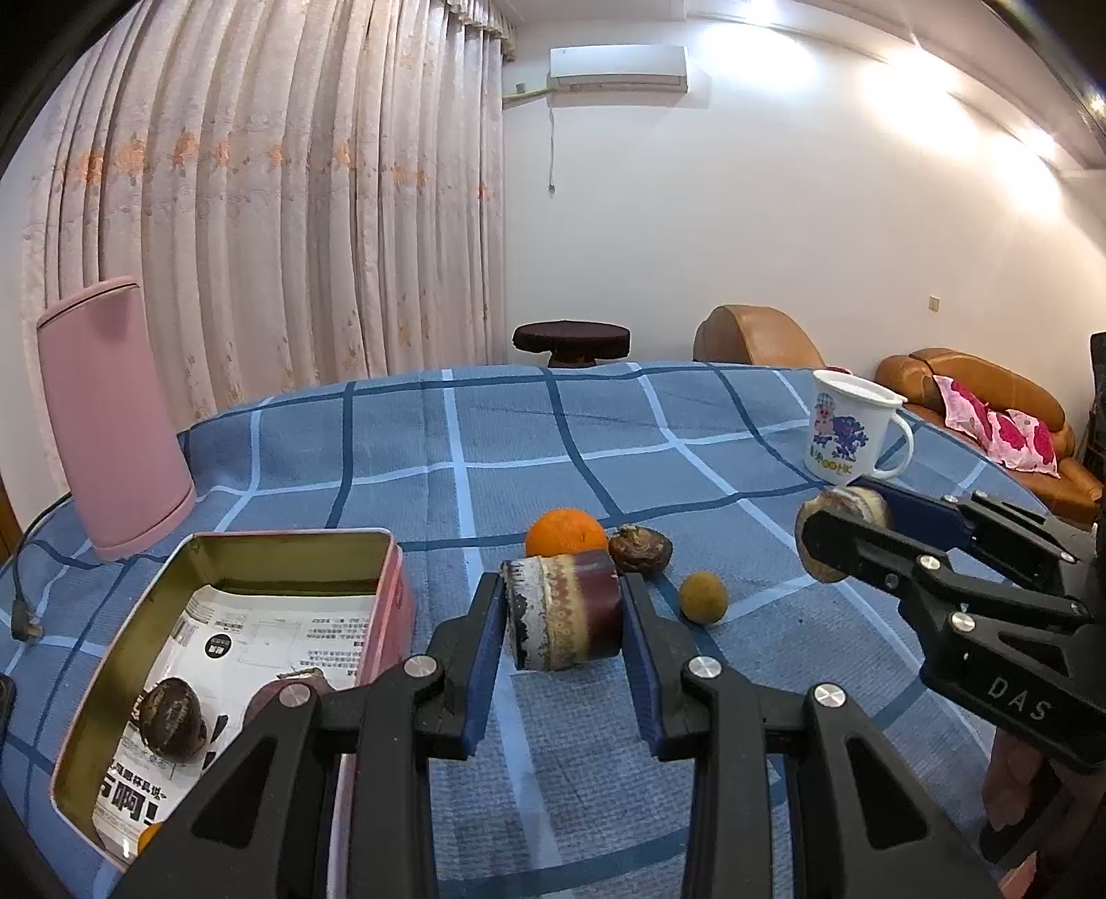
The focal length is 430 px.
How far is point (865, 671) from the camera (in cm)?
16.5
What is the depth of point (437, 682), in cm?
7.4
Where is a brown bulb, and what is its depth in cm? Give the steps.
Location: (641, 548)
Endpoints: (608, 543), (670, 560)
Apparent size = sqrt((670 - 608)**2 + (560 - 543)**2) = 64 px
Real size ~ 3.8 cm
Depth = focal length * real size / apparent size = 430 * 3.8 / 64 = 25.5 cm
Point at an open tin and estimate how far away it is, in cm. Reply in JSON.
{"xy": [207, 545], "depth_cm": 19.3}
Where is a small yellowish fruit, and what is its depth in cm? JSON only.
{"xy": [702, 598], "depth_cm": 20.5}
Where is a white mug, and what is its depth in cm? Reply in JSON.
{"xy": [854, 437], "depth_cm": 32.2}
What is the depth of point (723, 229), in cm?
207.7
